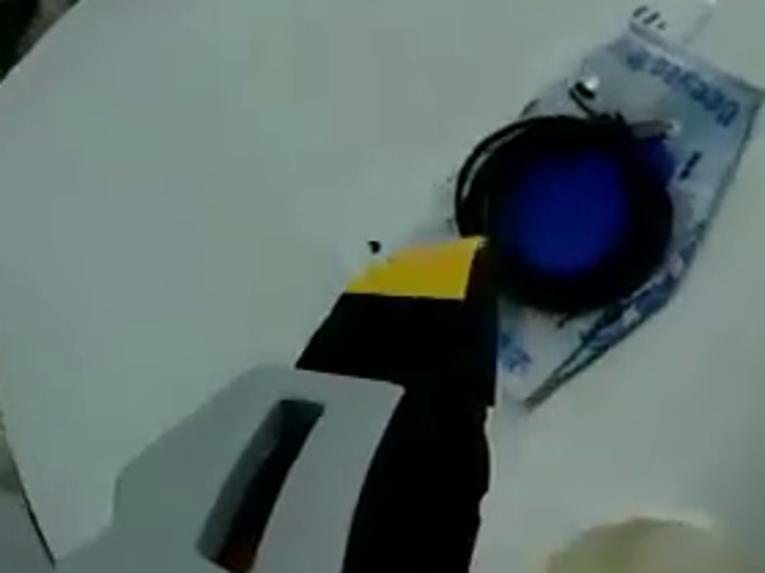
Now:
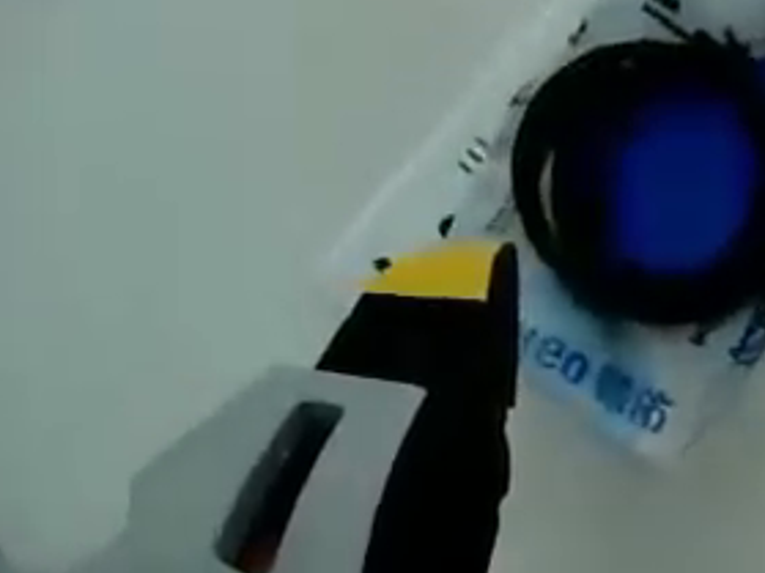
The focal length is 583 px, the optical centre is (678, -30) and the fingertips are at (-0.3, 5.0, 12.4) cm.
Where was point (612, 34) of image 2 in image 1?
[545, 109]
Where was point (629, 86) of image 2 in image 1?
[541, 147]
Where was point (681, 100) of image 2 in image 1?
[582, 156]
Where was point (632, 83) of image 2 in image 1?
[551, 141]
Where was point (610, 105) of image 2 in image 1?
[533, 153]
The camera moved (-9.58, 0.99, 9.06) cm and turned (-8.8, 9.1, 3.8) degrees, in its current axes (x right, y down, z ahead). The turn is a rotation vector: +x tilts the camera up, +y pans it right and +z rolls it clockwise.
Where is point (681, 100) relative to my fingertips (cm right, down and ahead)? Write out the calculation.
Same point in image 1: (582, 156)
Lens distortion: small
With the camera's turn undone = (582, 156) rotated by (8.8, -9.1, -3.8) degrees = (499, 75)
Parallax in x = 499 − 681 = -182 px
Pixels from centre = 499 − 678 = -179 px
Depth = (focal length × move right − pixels from centre × move ahead) / parallax = (583 × (-9.58) − (-179) × 9.06) / (-182) = (-5585.14 − (-1621.74)) / (-182) = -3963.4 / (-182) = 21.8 cm
Right of the camera = (x − centre x) × depth / focal length = (681 − 678) × 21.8 / 583 = 0.1 cm
Down from the camera = (y − centre y) × depth / focal length = (100 − (-30)) × 21.8 / 583 = 4.9 cm
From the fingertips = (right, down, depth) − fingertips = (0.1, 4.9, 21.8) − (-0.3, 5.0, 12.4) = (0.4, -0.1, 9.4) cm
Is that point where the fingertips would close? no
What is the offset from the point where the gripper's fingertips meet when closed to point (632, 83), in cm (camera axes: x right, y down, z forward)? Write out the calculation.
Same point in image 1: (551, 141)
Lens distortion: small
With the camera's turn undone = (551, 141) rotated by (8.8, -9.1, -3.8) degrees = (465, 64)
Parallax in x = 465 − 632 = -167 px
Pixels from centre = 465 − 678 = -213 px
Depth = (focal length × move right − pixels from centre × move ahead) / parallax = (583 × (-9.58) − (-213) × 9.06) / (-167) = (-5585.14 − (-1929.78)) / (-167) = -3655.36 / (-167) = 21.9 cm
Right of the camera = (x − centre x) × depth / focal length = (632 − 678) × 21.9 / 583 = -1.7 cm
Down from the camera = (y − centre y) × depth / focal length = (83 − (-30)) × 21.9 / 583 = 4.2 cm
From the fingertips = (right, down, depth) − fingertips = (-1.7, 4.2, 21.9) − (-0.3, 5.0, 12.4) = (-1.4, -0.8, 9.5) cm
Is that point where the fingertips would close? no
